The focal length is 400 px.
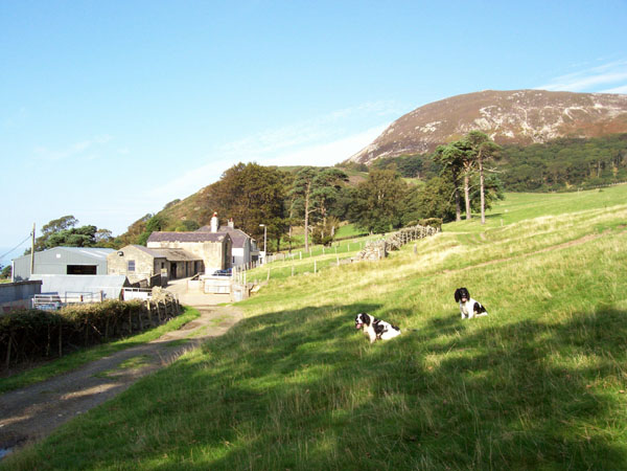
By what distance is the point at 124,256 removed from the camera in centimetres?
5359

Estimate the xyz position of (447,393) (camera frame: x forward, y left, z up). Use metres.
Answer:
(5.78, -1.93, -2.26)

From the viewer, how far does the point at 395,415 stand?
546 centimetres

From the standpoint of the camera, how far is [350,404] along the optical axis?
623cm

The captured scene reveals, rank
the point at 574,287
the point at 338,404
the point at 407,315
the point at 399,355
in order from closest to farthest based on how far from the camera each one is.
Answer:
the point at 338,404, the point at 399,355, the point at 574,287, the point at 407,315

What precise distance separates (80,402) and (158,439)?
629 cm

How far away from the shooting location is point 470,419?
498cm

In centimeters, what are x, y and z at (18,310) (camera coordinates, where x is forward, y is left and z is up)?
(1681, 1235, -313)

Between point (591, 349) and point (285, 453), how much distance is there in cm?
499

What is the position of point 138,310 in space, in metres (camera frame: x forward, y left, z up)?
(24.75, 10.78, -4.60)

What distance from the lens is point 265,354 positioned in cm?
1135

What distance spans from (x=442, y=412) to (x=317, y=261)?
45307 millimetres

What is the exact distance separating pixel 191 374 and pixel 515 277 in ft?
34.2

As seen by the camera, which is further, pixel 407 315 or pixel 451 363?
pixel 407 315

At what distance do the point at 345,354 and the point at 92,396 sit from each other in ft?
25.2

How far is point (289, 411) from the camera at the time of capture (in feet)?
21.5

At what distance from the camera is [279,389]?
776cm

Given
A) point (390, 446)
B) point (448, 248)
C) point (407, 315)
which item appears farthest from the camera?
point (448, 248)

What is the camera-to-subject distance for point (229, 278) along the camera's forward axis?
4744cm

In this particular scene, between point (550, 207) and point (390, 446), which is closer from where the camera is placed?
point (390, 446)

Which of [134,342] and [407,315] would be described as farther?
[134,342]

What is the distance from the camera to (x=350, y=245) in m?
69.2

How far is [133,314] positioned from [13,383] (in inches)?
427
